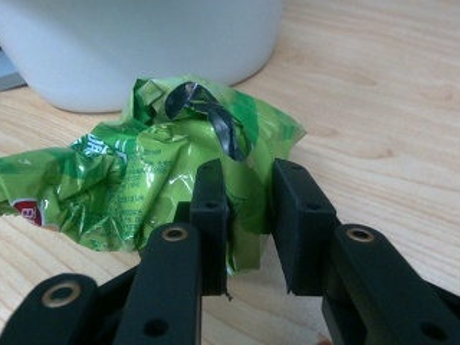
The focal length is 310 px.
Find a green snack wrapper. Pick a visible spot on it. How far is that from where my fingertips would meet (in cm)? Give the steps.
Where the fingertips would meet: pixel (242, 190), depth ≈ 11.2 cm
Green snack wrapper: pixel (98, 190), depth ≈ 10.6 cm
Forward = object depth - fingertip depth = 10.6 - 11.2 = -0.6 cm
Right of the fingertips ≈ -4.9 cm
Down from the fingertips ≈ 0.0 cm
Total distance = sqrt(forward^2 + right^2 + down^2) = sqrt((-0.6)^2 + (-4.9)^2 + 0.0^2) = 4.9 cm
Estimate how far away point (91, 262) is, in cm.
14.6
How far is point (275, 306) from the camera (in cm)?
13.3
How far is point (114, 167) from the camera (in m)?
0.11
